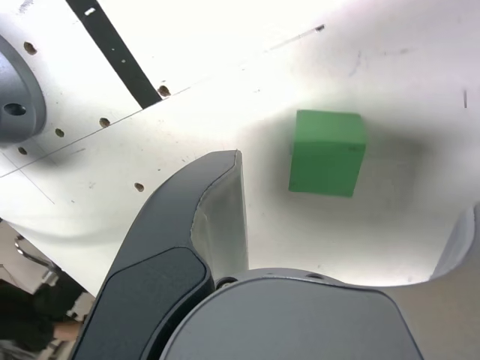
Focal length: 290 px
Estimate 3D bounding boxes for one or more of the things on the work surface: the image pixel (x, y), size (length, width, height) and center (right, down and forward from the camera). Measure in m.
green cube: [329, 148]; [0.040, 0.038, 0.041]; [0.055, -0.020, 0.188] m

